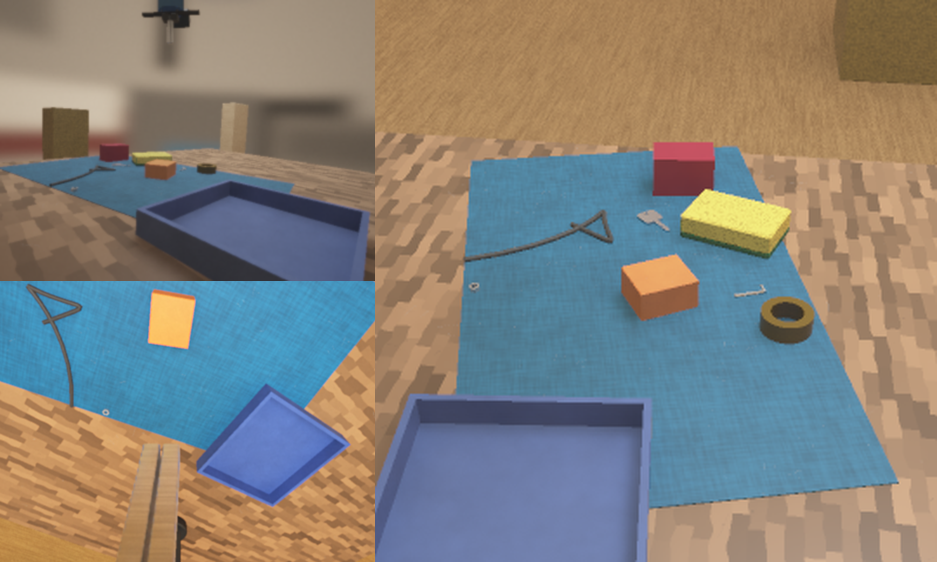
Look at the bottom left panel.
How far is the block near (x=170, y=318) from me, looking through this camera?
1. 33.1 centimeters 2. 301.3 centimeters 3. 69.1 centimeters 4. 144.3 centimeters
1
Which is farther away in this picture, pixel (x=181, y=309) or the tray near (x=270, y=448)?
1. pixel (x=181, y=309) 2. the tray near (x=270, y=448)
2
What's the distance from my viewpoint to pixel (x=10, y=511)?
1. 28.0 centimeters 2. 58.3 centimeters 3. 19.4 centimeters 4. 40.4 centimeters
2
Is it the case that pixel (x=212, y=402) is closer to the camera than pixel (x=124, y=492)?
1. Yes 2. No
1
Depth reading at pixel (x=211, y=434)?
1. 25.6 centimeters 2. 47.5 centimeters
2
